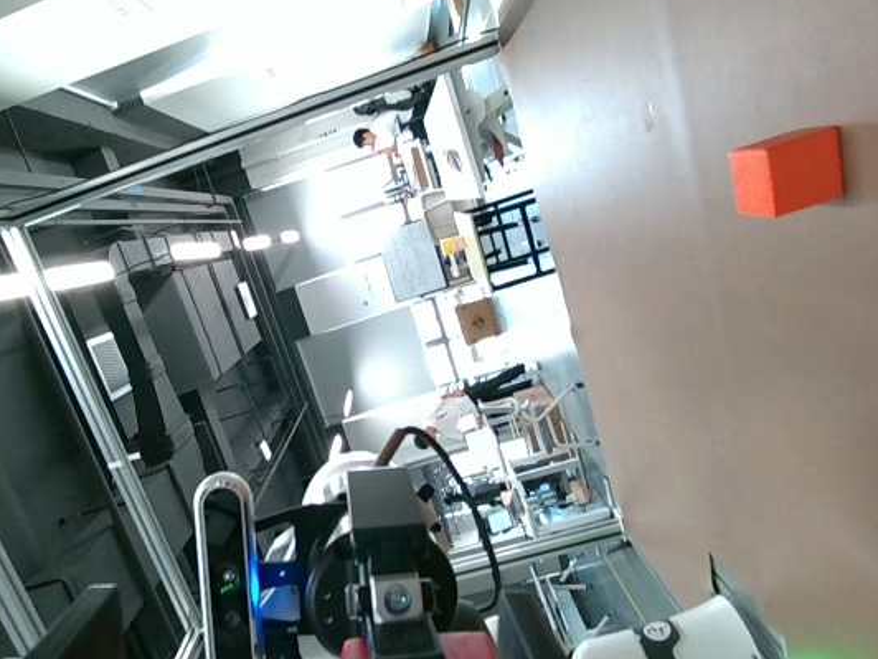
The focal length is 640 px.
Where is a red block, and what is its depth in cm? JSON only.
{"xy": [786, 172], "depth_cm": 43.8}
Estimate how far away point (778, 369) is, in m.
0.604
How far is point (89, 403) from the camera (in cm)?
154.5
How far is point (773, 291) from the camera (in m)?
0.574
